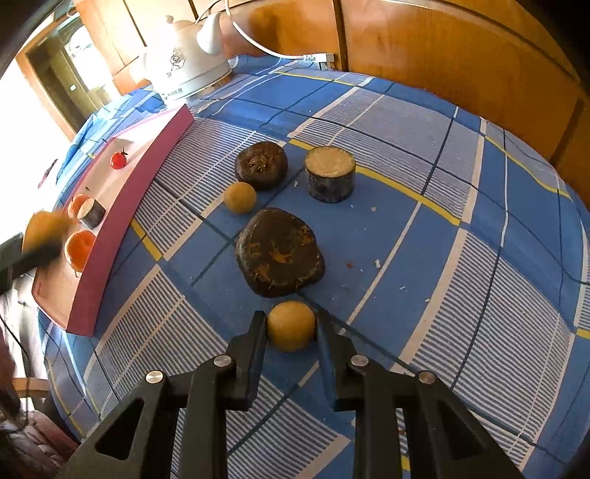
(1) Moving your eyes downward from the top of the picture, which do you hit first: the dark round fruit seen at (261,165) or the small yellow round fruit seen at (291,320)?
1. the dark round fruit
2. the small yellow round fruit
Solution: 1
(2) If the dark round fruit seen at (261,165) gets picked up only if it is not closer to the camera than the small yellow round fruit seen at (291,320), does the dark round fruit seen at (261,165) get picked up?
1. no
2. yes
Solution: 2
